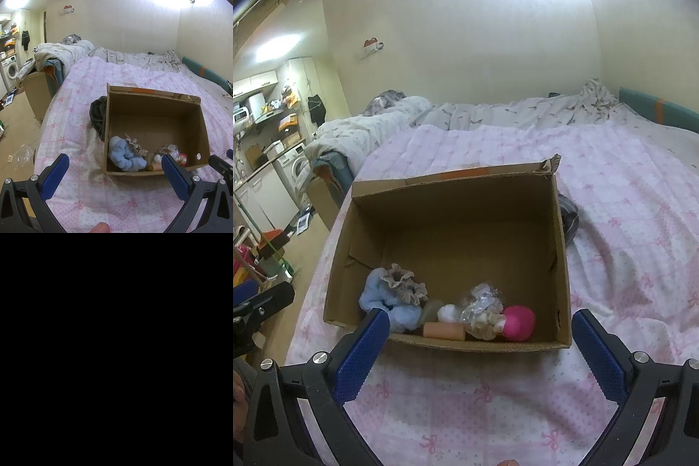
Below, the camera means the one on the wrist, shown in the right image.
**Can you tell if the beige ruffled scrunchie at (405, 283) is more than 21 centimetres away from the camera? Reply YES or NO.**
YES

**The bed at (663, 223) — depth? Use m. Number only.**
0.278

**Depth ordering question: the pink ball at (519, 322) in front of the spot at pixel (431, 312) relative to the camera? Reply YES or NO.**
YES

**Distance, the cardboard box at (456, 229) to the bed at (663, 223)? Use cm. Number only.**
37.5

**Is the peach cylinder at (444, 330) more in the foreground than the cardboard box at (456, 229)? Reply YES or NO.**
YES

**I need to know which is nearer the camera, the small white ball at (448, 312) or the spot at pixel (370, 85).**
small white ball at (448, 312)

